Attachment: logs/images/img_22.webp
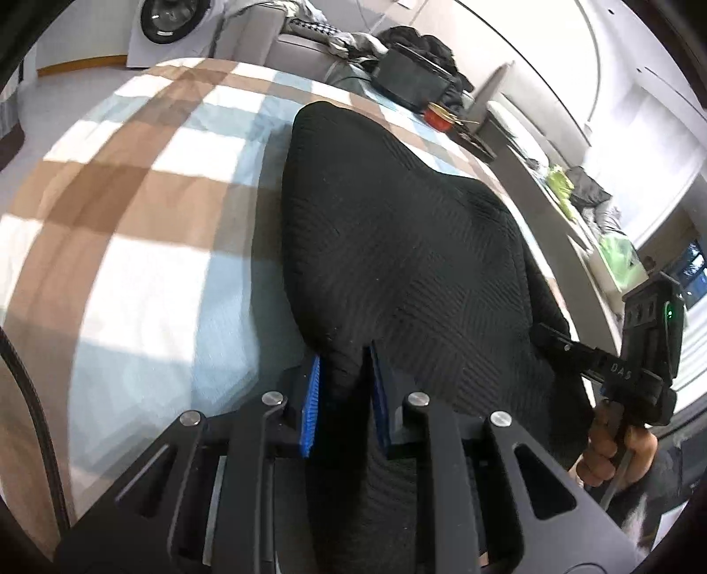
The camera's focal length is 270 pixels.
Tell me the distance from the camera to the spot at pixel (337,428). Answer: 10.7 centimeters.
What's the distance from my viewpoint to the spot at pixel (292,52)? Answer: About 108.5 centimeters from the camera.
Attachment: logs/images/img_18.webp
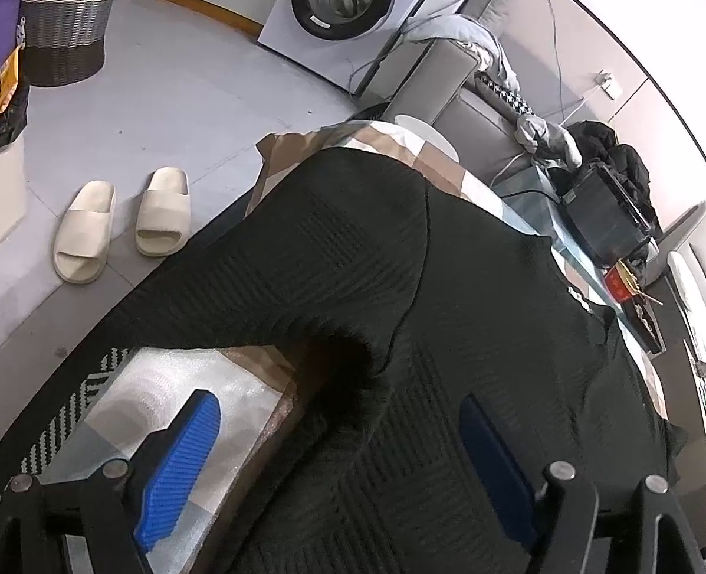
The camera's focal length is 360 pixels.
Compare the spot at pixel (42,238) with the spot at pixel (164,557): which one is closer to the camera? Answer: The spot at pixel (164,557).
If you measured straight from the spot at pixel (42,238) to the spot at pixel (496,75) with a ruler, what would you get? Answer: Around 191.1 centimeters.
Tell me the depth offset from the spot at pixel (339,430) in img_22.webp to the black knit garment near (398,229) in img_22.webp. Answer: The black knit garment near (398,229) in img_22.webp is 9.0 centimeters farther back.
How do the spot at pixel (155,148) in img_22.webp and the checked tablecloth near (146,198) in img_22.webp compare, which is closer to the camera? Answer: I'd say the checked tablecloth near (146,198) in img_22.webp.
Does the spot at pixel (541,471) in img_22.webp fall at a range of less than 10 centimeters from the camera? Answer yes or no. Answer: yes
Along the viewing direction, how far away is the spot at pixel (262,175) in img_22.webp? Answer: Looks like 21.4 centimeters.
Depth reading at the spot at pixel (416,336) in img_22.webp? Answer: It's 15.4 centimeters away.
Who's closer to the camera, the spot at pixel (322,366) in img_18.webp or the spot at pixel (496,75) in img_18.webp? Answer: the spot at pixel (322,366) in img_18.webp
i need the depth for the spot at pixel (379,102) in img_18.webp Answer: Estimated at 173.4 centimeters.
